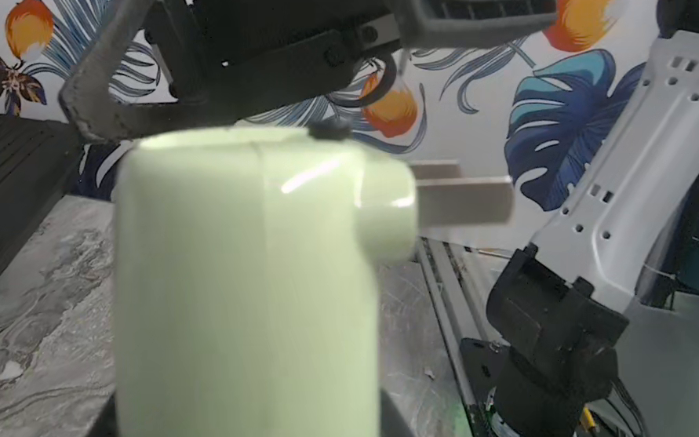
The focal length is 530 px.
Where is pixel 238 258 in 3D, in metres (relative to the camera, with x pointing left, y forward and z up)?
(0.014, 0.064, -0.004)

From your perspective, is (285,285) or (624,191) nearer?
(285,285)

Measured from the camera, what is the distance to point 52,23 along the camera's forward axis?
63.1cm

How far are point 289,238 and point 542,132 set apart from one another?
716 millimetres

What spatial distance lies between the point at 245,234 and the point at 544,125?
718 millimetres

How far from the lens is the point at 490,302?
0.50 m

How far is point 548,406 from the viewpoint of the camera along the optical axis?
1.575 ft

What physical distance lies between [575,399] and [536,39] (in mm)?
397

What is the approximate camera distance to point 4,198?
48.6cm

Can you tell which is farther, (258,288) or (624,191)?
(624,191)

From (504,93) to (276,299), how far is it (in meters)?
0.69

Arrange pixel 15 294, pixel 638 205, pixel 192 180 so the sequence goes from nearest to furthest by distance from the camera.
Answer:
pixel 192 180
pixel 638 205
pixel 15 294

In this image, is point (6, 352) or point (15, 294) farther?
point (15, 294)

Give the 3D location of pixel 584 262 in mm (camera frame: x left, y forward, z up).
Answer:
(-172, 450, -26)

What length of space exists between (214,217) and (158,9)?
0.12 meters

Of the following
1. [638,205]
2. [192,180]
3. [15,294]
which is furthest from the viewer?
[15,294]

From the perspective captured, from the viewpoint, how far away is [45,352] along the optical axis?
44.8 centimetres

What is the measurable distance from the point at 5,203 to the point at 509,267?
1.560 feet

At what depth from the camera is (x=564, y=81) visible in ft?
2.30

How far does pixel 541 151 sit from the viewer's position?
0.74 m

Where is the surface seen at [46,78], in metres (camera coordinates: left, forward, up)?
(0.427, 0.662, 0.182)

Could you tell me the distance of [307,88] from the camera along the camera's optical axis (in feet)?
0.63

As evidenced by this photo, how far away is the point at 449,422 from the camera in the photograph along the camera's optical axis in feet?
1.72
